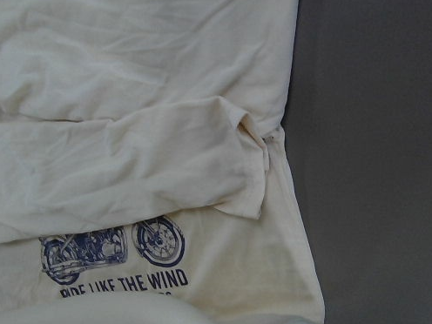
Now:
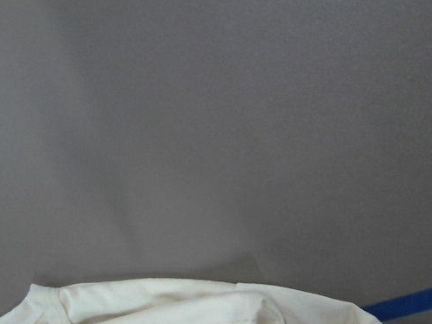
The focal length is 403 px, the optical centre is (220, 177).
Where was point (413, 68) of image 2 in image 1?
out of view
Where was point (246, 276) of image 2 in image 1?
out of view
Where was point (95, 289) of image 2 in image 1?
out of view
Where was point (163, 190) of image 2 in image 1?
out of view
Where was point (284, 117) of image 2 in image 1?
out of view
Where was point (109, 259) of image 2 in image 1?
out of view
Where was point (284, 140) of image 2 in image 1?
out of view
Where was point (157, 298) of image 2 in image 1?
out of view
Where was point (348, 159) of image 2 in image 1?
out of view
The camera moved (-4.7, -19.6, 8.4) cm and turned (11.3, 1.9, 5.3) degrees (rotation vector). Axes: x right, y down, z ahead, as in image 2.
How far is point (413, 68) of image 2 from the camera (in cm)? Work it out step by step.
In image 1: out of view, so can't triangulate
Depth ≈ 18.5 cm
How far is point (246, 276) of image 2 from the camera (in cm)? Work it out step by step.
In image 1: out of view, so can't triangulate
Depth ≈ 21.8 cm
